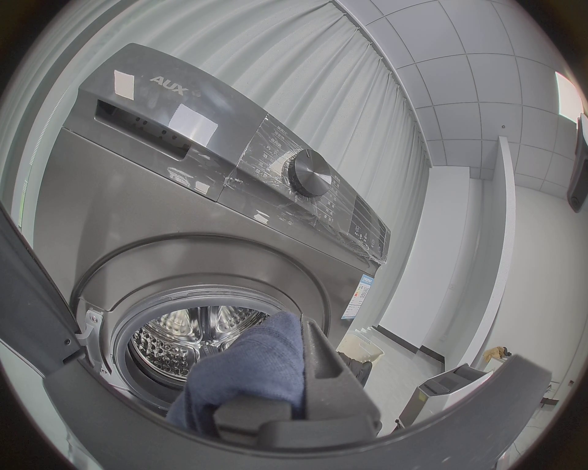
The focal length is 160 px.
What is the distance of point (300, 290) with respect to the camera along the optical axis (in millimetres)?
241

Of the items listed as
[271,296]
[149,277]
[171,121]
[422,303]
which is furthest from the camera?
[422,303]

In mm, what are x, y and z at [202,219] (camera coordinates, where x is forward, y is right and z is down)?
(142, -90, -14)

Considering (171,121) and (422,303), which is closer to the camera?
(171,121)

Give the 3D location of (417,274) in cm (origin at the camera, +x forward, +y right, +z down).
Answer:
(184.8, 172.7, 57.2)

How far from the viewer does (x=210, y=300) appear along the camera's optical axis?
0.164m

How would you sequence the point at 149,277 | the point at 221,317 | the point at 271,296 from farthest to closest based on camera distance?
the point at 221,317 → the point at 271,296 → the point at 149,277

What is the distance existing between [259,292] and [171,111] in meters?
0.226

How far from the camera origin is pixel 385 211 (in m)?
1.384

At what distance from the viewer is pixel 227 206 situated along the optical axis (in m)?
0.152

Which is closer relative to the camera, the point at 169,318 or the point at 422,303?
the point at 169,318

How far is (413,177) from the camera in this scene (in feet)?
5.561

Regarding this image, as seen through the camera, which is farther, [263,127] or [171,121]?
[263,127]

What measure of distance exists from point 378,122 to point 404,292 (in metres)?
2.130

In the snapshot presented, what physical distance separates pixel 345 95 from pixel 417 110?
1492 millimetres

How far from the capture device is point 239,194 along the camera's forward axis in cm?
15.5

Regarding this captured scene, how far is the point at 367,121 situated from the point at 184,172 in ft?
4.698

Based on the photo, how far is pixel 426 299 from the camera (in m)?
1.646

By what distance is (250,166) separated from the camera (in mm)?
148

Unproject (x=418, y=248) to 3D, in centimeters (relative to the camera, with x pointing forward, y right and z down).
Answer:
(196.4, 180.8, 20.2)

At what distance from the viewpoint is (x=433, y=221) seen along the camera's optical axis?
190.3cm

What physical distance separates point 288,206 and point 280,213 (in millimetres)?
12

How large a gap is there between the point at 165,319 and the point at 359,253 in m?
0.569
